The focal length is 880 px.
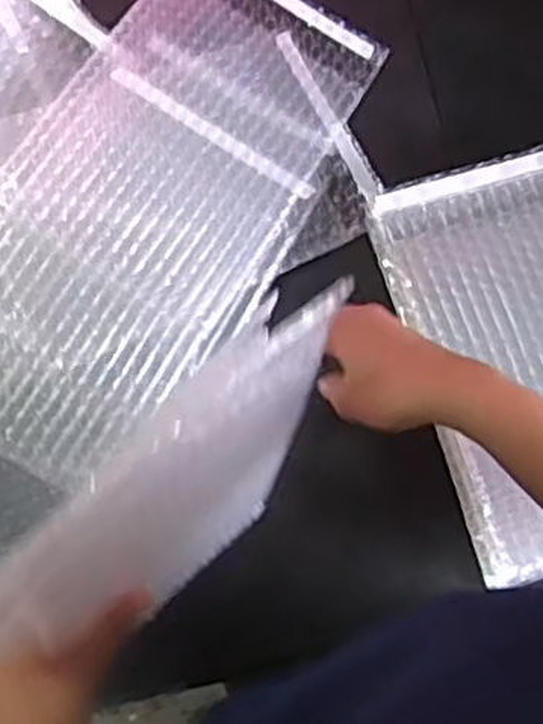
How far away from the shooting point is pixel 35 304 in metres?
0.62

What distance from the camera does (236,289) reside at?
0.65 meters

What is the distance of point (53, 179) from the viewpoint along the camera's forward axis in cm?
62.9

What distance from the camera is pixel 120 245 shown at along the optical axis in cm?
63.0

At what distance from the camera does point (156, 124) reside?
26.06 inches

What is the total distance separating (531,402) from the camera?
446 millimetres

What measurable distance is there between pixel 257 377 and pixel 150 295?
0.829 feet

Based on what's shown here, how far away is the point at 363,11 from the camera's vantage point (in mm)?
738

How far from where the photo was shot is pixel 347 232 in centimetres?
69.3

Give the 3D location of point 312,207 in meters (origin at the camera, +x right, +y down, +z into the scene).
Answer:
(0.032, -0.120, 0.687)

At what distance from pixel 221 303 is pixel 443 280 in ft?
0.54

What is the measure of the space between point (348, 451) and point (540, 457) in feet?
0.72

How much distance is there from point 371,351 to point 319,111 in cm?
28.8

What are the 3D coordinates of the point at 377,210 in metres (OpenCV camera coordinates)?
(0.080, -0.115, 0.668)

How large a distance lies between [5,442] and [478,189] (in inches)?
15.51

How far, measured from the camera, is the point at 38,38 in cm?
68.4

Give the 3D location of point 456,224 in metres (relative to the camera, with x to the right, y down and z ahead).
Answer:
(0.139, -0.104, 0.662)
